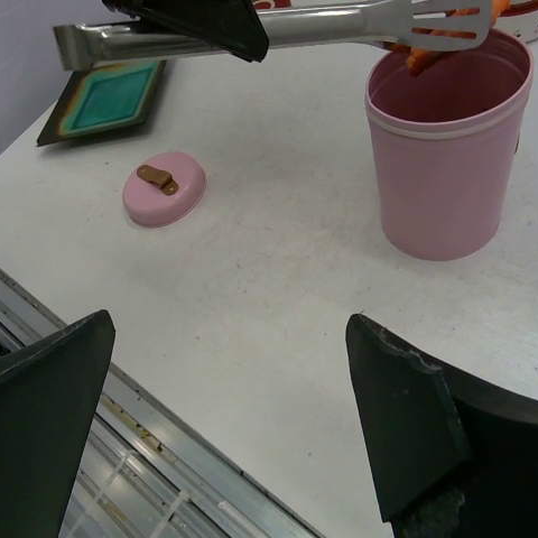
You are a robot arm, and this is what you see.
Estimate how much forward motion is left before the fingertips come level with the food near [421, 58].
21.8 centimetres

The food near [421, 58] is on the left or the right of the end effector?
right

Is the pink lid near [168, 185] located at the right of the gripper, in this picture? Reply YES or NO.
NO

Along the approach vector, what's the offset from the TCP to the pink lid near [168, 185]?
33.5 centimetres

